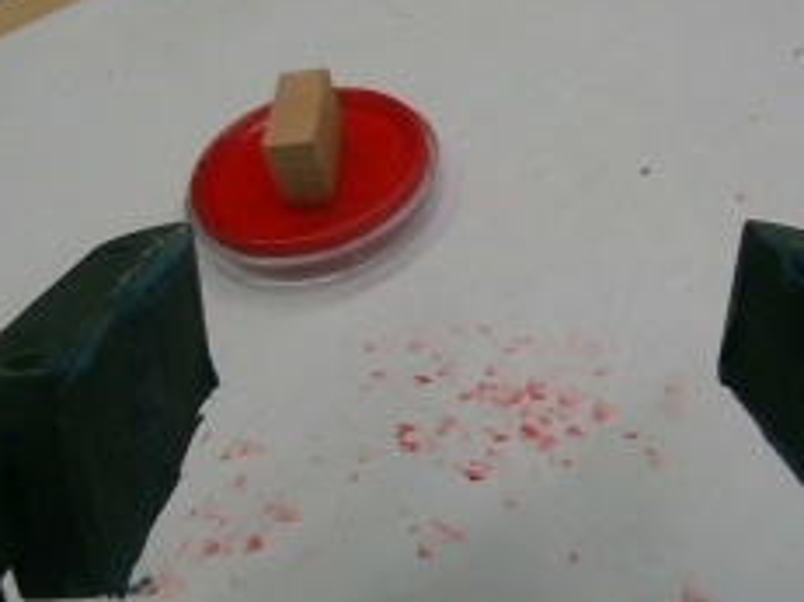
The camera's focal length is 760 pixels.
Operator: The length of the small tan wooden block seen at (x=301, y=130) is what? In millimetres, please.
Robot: 40 millimetres
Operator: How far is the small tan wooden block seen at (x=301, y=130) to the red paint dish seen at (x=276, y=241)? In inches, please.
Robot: 1.2 inches
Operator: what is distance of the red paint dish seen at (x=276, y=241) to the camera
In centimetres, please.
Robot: 21.2 centimetres
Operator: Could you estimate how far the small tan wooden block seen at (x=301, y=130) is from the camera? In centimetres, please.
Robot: 20.6 centimetres
